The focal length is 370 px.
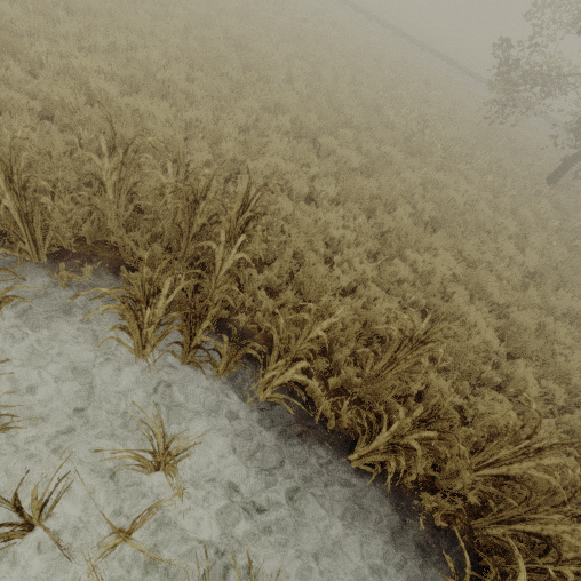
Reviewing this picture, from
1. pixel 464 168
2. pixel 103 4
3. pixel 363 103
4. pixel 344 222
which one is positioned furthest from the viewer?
pixel 363 103

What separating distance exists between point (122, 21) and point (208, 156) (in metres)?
5.27

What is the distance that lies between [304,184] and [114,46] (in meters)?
5.75

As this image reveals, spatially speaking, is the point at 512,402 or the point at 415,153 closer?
the point at 512,402

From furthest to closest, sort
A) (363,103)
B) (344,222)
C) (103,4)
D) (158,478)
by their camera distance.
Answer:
(363,103)
(103,4)
(344,222)
(158,478)

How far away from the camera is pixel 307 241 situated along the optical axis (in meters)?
6.69

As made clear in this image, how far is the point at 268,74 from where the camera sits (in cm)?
1123

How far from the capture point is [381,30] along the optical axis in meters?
25.3

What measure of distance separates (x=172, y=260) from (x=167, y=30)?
9.40 metres

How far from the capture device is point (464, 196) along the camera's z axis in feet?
36.3

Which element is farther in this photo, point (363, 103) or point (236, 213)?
point (363, 103)

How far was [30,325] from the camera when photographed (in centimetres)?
415

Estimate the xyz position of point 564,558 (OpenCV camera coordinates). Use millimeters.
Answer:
(2685, 2638, 3685)

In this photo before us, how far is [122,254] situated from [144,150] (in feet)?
9.38

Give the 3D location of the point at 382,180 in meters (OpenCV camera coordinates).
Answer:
(2.27, -2.75, 9.26)

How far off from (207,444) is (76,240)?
3.27 m

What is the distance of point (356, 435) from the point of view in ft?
15.5

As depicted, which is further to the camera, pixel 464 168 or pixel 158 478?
pixel 464 168

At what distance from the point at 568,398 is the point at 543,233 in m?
6.39

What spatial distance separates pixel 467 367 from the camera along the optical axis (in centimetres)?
596

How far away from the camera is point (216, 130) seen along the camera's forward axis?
7.56 meters

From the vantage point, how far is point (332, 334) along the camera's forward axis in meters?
5.23

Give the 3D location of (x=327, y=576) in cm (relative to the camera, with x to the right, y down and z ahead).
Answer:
(37, 294, 373)
